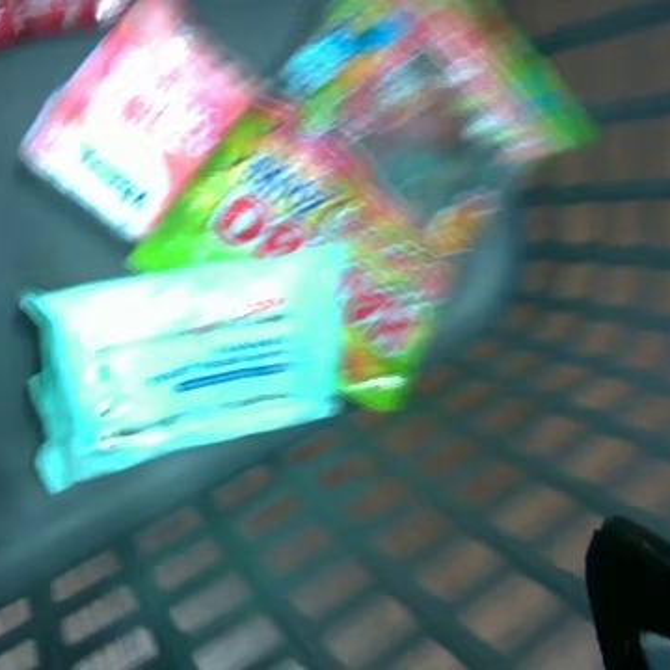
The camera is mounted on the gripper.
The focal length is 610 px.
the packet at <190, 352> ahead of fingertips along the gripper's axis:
5.4 inches
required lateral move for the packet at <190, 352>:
left
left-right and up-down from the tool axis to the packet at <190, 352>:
1.5 inches left and 1.5 inches down
